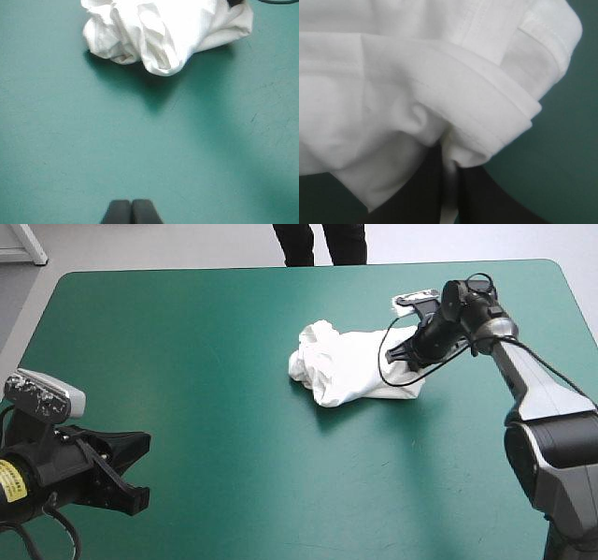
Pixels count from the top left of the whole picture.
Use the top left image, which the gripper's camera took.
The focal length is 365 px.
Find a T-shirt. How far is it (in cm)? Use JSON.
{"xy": [167, 22], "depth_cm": 44.0}
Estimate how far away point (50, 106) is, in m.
0.48
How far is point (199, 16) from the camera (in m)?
0.46
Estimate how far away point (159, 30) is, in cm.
43.5
